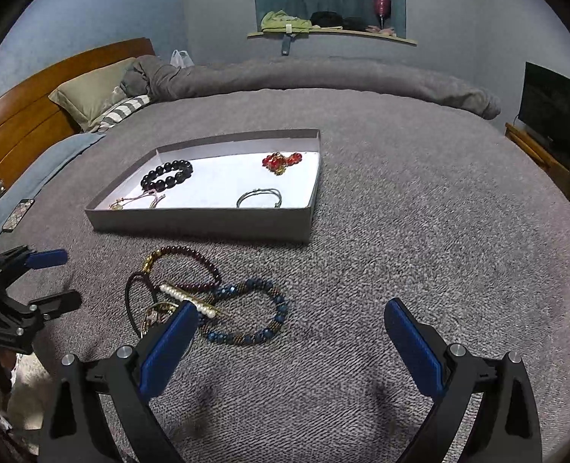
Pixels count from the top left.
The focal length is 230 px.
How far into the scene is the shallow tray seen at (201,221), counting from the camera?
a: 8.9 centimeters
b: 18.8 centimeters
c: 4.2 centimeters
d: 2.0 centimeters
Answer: b
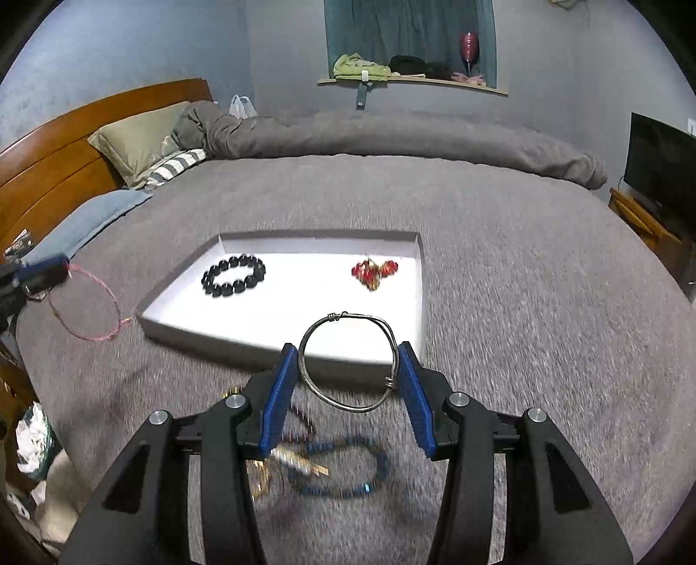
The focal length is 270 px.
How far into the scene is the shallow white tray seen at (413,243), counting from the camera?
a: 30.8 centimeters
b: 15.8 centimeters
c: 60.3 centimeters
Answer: a
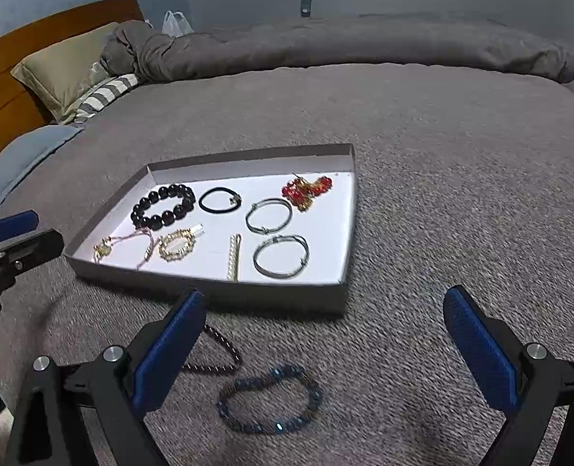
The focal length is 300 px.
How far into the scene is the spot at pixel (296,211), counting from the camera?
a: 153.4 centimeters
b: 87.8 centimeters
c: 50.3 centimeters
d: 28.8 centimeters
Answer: d
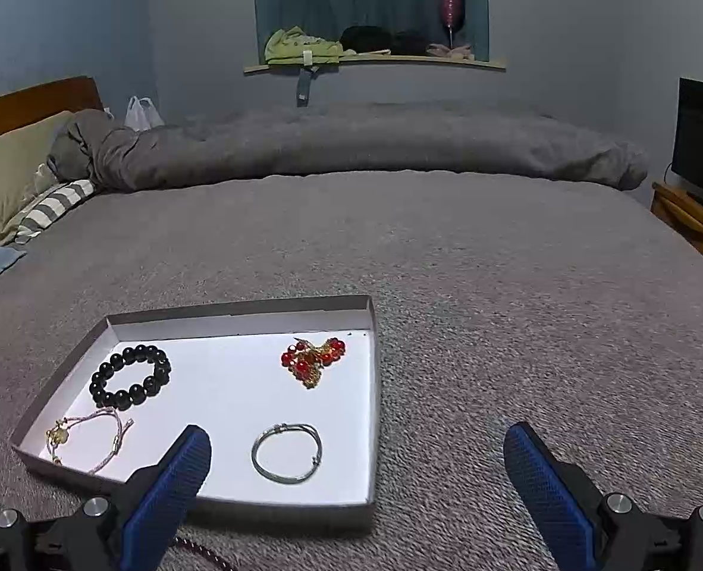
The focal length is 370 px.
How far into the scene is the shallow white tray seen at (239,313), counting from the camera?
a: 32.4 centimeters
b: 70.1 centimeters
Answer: a
